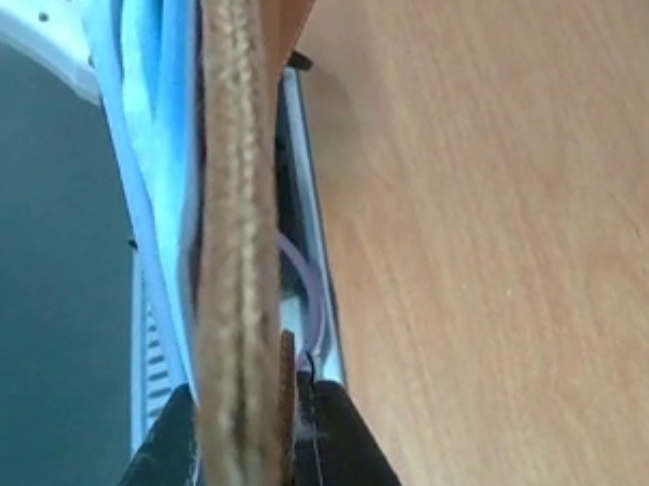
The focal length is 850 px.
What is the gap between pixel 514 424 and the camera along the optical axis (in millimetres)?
428

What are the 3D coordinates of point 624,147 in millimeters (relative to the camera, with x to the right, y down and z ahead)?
(163, -53, 474)

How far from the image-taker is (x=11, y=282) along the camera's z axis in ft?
1.978

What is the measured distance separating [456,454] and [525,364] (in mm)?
56

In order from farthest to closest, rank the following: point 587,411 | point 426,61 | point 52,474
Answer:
point 426,61
point 52,474
point 587,411

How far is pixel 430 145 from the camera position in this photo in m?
0.524

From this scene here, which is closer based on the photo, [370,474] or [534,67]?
[370,474]

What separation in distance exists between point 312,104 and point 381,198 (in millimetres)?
100

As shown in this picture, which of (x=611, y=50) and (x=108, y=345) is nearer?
(x=611, y=50)

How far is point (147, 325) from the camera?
537 millimetres

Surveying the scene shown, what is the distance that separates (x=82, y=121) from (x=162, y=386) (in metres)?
0.255

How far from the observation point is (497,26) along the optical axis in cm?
55.0

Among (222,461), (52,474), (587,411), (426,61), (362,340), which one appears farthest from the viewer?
(426,61)

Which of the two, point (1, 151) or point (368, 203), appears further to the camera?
point (1, 151)

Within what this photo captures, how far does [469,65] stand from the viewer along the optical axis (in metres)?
0.543

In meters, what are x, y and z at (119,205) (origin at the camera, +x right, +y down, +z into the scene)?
(-0.147, -0.027, 0.599)

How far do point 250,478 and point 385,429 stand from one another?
1.295 ft

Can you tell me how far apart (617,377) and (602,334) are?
2.2 cm

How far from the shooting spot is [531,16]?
542 mm

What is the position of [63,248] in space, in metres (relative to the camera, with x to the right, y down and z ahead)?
(-0.188, 0.004, 0.601)

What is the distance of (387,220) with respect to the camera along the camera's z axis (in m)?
0.510

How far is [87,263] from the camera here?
58.4 centimetres
